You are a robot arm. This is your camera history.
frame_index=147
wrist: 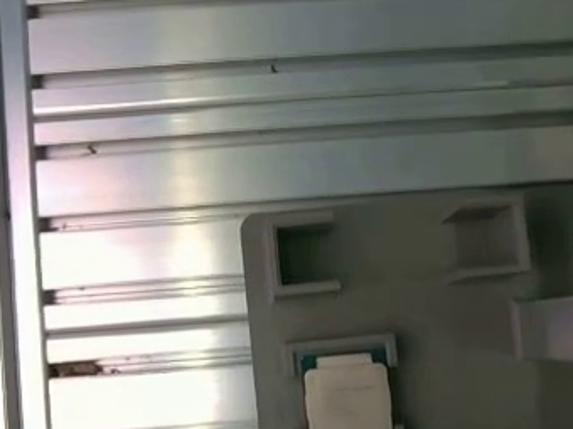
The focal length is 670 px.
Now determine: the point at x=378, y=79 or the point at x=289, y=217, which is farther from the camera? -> The point at x=378, y=79
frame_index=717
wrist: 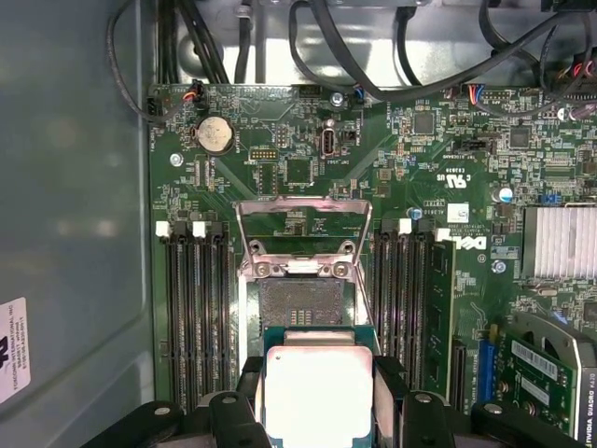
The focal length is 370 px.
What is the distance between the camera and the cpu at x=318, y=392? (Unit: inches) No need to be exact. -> 6 inches
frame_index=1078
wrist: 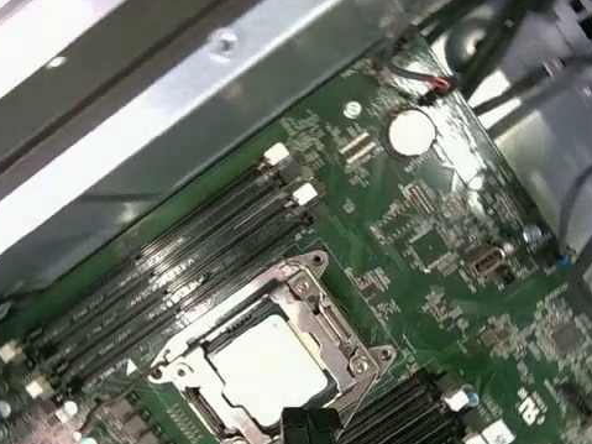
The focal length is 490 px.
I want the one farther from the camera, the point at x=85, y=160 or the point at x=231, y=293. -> The point at x=231, y=293
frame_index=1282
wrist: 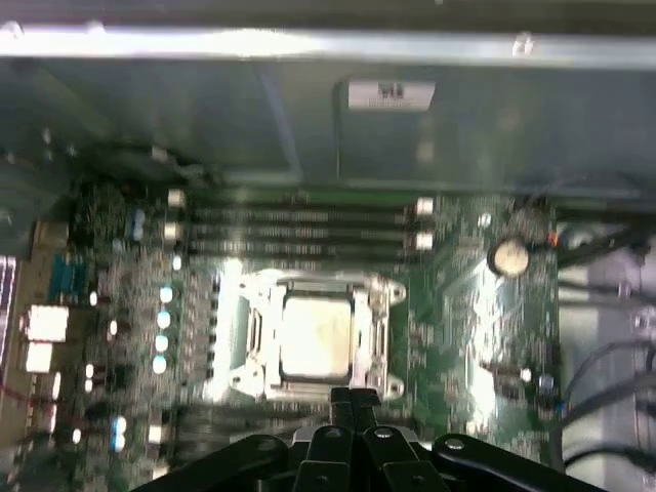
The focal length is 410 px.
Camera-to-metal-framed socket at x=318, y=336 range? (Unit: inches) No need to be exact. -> 9 inches
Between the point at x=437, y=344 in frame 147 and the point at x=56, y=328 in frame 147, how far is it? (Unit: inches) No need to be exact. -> 8 inches
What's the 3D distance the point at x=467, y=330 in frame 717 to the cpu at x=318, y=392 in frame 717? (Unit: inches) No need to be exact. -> 5 inches
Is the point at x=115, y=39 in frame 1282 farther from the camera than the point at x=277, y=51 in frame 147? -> No
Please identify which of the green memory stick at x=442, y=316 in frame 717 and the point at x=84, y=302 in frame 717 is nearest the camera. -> The point at x=84, y=302 in frame 717
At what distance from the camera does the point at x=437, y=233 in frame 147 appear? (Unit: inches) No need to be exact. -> 14 inches
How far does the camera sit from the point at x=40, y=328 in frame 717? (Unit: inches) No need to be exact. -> 5 inches
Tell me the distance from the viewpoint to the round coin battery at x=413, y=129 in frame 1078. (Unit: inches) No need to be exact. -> 9 inches
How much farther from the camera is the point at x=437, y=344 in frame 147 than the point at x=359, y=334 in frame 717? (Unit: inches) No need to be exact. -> 8 inches
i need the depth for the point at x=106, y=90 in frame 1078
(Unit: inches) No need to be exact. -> 3 inches
